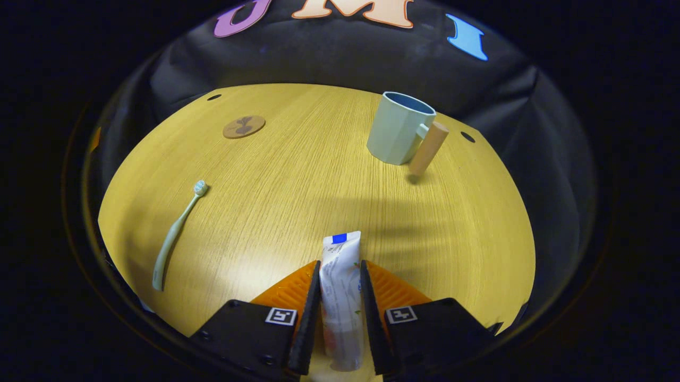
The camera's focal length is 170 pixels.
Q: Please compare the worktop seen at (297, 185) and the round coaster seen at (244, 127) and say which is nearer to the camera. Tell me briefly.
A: Should be the worktop.
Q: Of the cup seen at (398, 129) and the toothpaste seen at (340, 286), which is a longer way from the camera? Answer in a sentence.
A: My answer is the cup.
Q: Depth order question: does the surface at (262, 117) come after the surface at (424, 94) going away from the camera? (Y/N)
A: N.
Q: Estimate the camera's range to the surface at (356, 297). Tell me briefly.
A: 0.099 m.
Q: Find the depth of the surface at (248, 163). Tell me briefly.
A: Approximately 0.206 m.
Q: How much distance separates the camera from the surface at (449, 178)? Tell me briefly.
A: Maybe 0.242 m.
